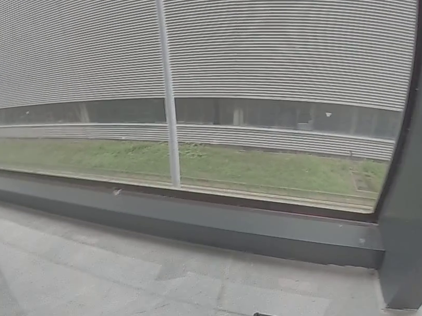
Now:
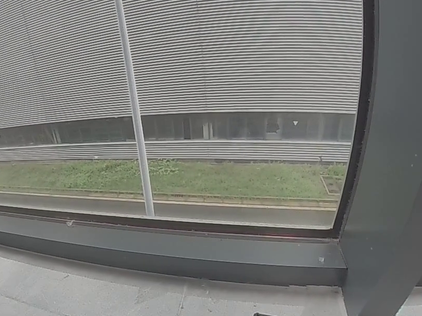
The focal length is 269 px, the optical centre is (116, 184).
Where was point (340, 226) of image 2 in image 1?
[380, 211]
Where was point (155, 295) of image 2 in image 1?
[204, 264]
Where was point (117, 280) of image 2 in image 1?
[165, 248]
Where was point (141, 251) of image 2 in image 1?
[191, 220]
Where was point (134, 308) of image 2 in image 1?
[184, 274]
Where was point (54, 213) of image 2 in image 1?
[101, 181]
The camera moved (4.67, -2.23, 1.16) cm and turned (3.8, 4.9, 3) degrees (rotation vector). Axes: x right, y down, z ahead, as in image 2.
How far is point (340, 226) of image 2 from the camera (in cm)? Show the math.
Same point in image 1: (380, 211)
Lens distortion: too large to triangulate
Estimated depth ≈ 32.0 cm
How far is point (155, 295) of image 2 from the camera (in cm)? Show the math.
Same point in image 1: (204, 264)
Lens distortion: too large to triangulate
Estimated depth ≈ 35.8 cm
